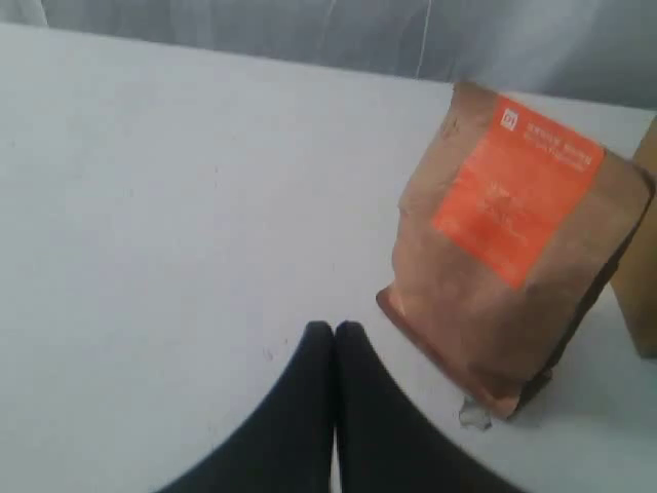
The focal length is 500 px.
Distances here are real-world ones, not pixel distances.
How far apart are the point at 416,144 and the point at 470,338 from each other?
310 millimetres

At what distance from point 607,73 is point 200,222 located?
2.094ft

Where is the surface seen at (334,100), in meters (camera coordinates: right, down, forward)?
(0.008, -0.155, 0.636)

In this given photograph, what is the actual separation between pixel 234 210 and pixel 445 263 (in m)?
0.213

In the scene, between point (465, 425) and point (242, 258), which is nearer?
point (465, 425)

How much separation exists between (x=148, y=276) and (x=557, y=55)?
662 millimetres

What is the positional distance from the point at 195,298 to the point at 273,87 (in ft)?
1.169

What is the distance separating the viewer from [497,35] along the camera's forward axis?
752 mm

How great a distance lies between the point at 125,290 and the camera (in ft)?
1.213

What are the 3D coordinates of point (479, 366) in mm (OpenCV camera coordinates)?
(96, 90, 320)

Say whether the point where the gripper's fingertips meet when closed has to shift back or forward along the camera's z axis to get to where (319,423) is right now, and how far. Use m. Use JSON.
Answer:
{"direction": "back", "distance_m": 0.044}

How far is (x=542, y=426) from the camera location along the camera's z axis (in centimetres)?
32.7

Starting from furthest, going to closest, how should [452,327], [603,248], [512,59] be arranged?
[512,59], [452,327], [603,248]

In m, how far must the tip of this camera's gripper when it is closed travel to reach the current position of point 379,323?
0.261

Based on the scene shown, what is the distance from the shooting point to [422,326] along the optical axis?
349 mm

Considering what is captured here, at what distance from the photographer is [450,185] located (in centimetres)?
30.7

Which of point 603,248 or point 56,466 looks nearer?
point 603,248

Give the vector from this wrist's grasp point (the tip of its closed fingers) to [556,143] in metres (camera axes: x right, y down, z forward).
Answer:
(0.117, -0.074, 0.144)

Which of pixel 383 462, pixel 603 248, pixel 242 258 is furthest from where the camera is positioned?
pixel 242 258

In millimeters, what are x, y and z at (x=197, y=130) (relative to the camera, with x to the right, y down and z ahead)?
(-140, -100, 546)

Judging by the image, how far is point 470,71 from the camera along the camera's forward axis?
2.609 ft

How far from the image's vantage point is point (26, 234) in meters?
0.400

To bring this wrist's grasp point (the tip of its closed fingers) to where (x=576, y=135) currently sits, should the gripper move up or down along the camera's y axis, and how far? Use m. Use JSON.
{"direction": "up", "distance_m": 0.076}

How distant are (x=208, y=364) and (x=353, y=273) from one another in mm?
136

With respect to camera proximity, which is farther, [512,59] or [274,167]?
[512,59]

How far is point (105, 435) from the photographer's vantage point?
29.0 cm

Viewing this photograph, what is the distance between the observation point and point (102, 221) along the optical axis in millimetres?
422
